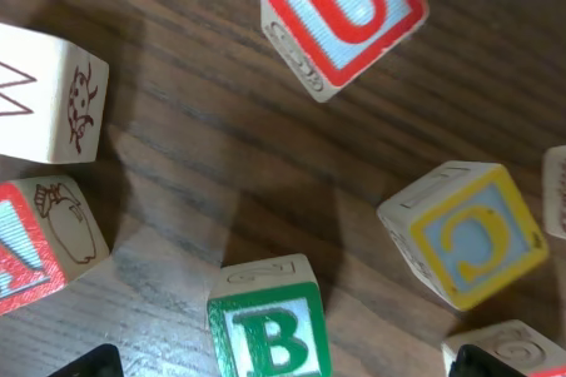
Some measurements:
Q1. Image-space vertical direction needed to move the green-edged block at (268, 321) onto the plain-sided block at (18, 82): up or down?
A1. Up.

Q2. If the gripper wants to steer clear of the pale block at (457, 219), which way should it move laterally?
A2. Left.

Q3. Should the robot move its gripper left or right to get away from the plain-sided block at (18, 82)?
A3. Right.

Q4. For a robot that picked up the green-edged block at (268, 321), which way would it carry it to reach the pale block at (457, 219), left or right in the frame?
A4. Right.

